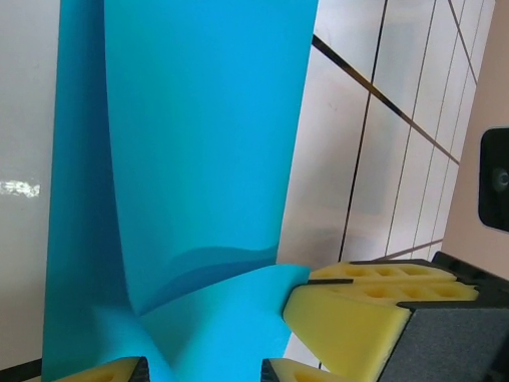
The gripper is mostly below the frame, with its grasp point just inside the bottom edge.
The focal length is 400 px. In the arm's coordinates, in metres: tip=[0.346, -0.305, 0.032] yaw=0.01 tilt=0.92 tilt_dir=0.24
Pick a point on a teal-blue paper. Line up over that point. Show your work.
Teal-blue paper: pixel (206, 63)
Spot straight below the gripper: (148, 347)
Offset right in the image ≈ 0.025 m
Offset up in the image ≈ 0.073 m
Image right, in the arm's axes = (cos(yaw), sin(yaw)) = (cos(0.01), sin(0.01)) = (1.000, 0.010)
Image up, in the arm's axes = (-sin(yaw), cos(yaw)) = (-0.010, 1.000)
Move = offset right × image right + offset up × image up = 0.025 × (1.000, 0.010) + 0.073 × (-0.010, 1.000) = (0.024, 0.073) m
Goal = tip + move = (0.346, -0.305) + (0.024, 0.073) = (0.370, -0.232) m
Length of the move = √(0.024² + 0.073²) = 0.077 m
Lined up before the move (within 0.02 m)? 0.077 ≥ 0.02, so no
